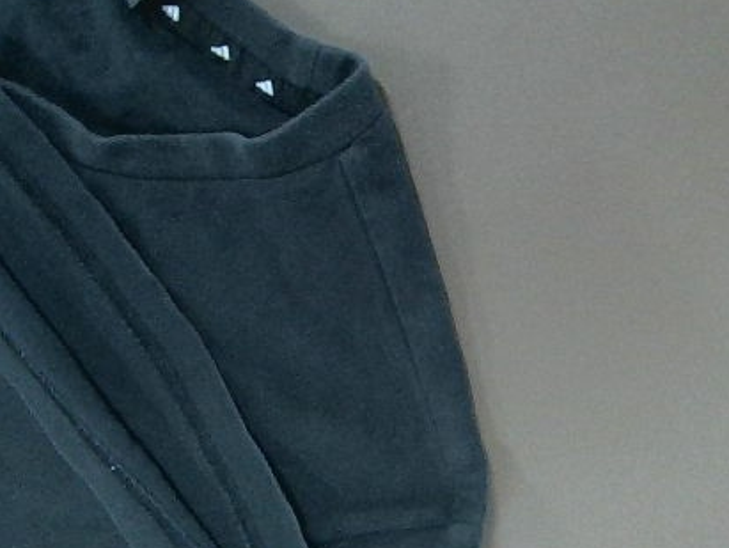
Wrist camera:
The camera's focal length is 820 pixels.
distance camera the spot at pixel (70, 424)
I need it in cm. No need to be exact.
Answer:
Around 28 cm.
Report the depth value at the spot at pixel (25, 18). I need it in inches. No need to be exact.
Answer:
Around 11 in.
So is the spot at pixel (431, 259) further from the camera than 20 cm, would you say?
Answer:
Yes.
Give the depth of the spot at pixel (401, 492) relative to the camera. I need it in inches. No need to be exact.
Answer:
Around 11 in.
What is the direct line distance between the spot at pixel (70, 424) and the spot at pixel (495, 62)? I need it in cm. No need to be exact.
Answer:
Around 18 cm.
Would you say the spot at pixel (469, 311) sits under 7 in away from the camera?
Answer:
No.
